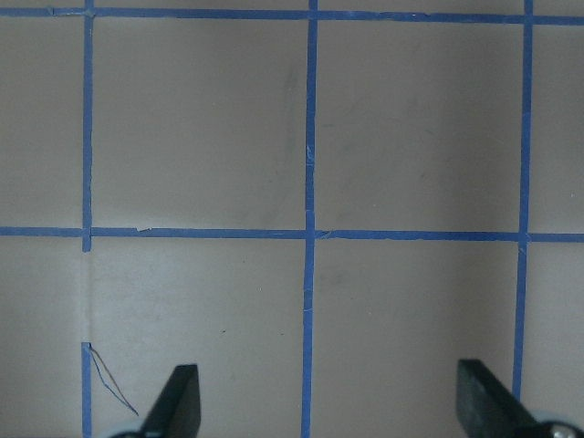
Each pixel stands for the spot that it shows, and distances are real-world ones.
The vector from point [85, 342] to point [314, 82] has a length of 15.2 in.
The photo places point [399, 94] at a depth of 18.4 in.
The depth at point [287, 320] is 18.7 in.
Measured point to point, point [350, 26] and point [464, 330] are 14.2 in apart.
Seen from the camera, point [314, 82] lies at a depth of 18.3 in.
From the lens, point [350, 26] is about 18.3 in away.
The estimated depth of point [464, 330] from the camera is 18.8 in.
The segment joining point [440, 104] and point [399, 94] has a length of 1.8 in.
